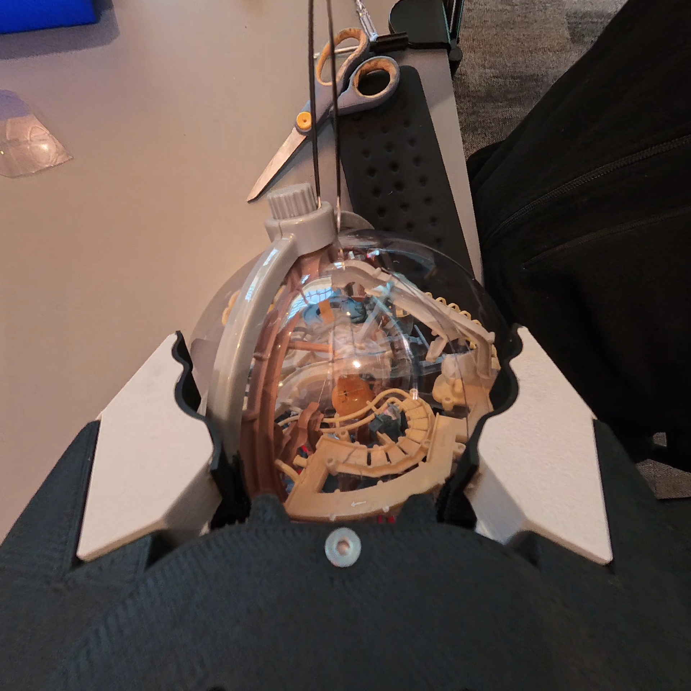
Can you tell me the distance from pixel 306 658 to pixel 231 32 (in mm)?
484

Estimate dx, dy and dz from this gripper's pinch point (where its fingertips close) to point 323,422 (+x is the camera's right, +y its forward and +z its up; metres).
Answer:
(-0.010, -0.028, -0.048)

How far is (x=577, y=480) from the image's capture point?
6.3 centimetres

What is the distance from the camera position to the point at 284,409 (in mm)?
120

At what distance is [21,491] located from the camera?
25.6cm

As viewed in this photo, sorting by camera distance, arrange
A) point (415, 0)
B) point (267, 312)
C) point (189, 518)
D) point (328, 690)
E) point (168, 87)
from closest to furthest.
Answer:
point (328, 690) → point (189, 518) → point (267, 312) → point (168, 87) → point (415, 0)

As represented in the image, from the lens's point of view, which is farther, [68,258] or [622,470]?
[68,258]

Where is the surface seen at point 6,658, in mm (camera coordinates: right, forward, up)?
(-48, 41, -44)

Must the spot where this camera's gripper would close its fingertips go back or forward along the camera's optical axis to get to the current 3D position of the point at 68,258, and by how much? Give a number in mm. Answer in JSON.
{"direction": "forward", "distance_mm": 126}

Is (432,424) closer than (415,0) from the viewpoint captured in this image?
Yes

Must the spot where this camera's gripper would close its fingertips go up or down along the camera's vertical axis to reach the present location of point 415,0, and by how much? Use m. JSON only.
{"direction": "up", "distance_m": 0.380}

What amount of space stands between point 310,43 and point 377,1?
0.105 meters

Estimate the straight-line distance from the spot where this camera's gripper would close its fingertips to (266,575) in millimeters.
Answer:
119

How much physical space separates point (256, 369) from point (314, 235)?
0.194ft

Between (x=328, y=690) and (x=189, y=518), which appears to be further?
(x=189, y=518)

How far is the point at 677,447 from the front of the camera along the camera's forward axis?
23.8 centimetres

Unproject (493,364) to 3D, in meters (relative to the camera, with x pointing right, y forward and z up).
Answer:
(0.066, 0.130, -0.009)

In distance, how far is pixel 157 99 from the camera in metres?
0.300

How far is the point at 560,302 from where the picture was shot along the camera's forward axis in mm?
239

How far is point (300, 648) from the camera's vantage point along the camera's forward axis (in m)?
0.039

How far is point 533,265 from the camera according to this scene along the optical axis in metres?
0.247

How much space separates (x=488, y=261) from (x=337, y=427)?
0.260 meters

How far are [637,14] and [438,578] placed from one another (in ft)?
1.208

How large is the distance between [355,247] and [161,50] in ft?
1.221

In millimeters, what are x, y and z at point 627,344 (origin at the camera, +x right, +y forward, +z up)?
(204, 209, 1)

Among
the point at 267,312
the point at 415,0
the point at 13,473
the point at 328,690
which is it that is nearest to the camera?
the point at 328,690

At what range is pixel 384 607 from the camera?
4.3 cm
